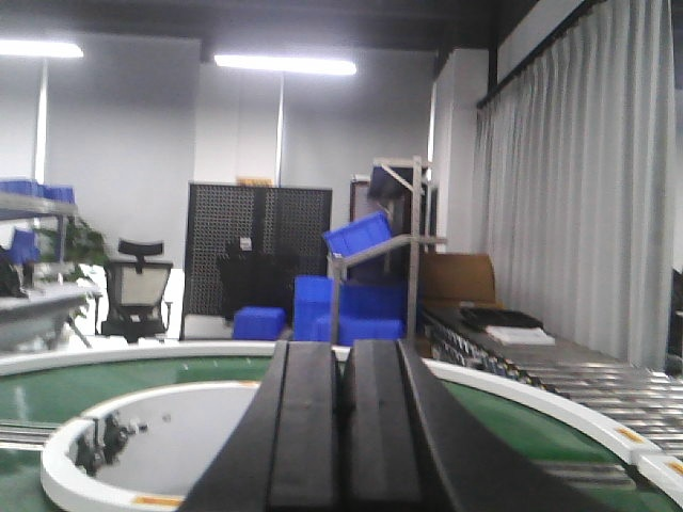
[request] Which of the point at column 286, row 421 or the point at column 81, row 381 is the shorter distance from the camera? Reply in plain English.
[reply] The point at column 286, row 421 sits closer.
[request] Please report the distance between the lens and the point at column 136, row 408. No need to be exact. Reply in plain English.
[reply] Somewhere near 1137 millimeters.
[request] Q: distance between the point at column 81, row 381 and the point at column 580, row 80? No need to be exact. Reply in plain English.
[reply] They're about 2779 millimeters apart.
